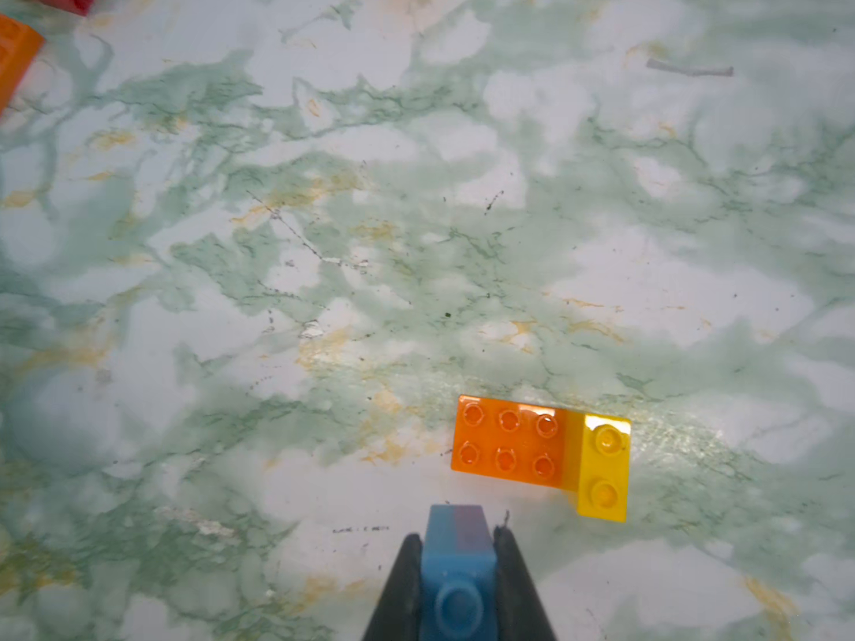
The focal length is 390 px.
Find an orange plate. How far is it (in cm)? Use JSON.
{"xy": [510, 444], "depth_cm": 17.3}
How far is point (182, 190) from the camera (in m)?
0.23
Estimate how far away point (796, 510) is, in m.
0.17
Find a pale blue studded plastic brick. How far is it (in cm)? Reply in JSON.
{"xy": [456, 557], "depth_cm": 7.7}
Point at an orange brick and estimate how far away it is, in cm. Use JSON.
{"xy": [6, 45], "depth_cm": 24.8}
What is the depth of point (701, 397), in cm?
17.6
